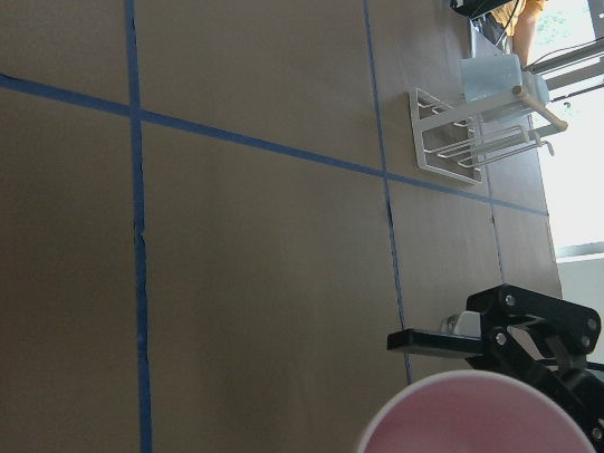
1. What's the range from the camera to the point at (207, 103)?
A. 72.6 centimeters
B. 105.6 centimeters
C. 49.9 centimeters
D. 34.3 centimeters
C
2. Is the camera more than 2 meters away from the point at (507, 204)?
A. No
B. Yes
A
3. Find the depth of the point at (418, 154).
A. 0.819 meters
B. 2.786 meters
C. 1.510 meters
A
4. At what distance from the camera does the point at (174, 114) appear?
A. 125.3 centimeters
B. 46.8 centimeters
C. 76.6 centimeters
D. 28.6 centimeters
B
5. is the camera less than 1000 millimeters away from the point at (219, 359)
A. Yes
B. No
A
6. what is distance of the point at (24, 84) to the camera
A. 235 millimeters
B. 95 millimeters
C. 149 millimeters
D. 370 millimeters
D
